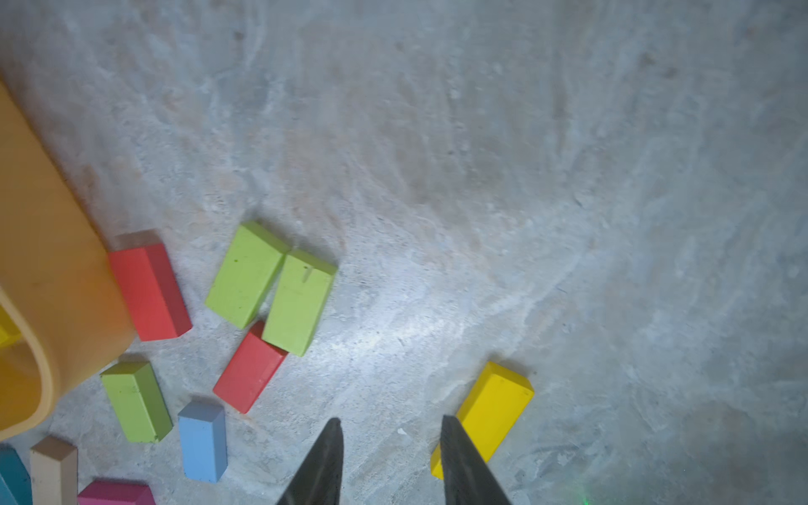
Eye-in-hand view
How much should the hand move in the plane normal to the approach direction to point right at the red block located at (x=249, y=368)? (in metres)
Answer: Left 0.101m, then down 0.060m
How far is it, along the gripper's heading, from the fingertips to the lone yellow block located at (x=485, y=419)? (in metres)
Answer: Approx. 0.062m
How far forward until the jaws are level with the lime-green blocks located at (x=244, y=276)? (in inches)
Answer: Approx. 3.6in
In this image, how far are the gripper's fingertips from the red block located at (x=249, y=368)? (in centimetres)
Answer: Approx. 14.3cm
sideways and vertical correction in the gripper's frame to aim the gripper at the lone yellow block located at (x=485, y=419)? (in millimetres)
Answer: Right 59mm, then down 81mm
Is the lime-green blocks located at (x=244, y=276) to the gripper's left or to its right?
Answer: Left
